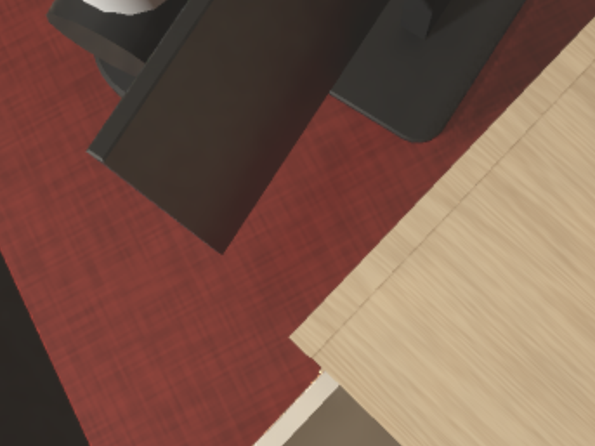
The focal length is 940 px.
Which has the larger distance to the camera, the surface at (370, 21) or the surface at (266, 223)? Answer: the surface at (266, 223)
How far away from the viewer does the surface at (391, 108) sit? No need to be exact. Answer: 0.80 metres
Need depth of the surface at (472, 75) from the camera. No need to be exact. Answer: 0.80 metres
Going by depth from the camera, is the surface at (555, 174) the nearer one relative to the surface at (241, 219)? Yes or no? Answer: yes
Please give distance of the surface at (241, 219) from the surface at (391, 108). No need to be exact. Answer: 0.21 metres
